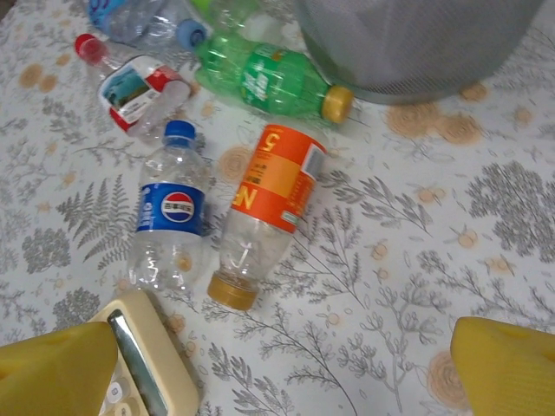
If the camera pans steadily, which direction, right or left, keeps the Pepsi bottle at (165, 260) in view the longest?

Left

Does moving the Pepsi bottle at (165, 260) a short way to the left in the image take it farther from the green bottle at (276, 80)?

Yes

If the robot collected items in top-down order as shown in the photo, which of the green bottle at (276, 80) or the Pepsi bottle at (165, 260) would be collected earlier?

The green bottle

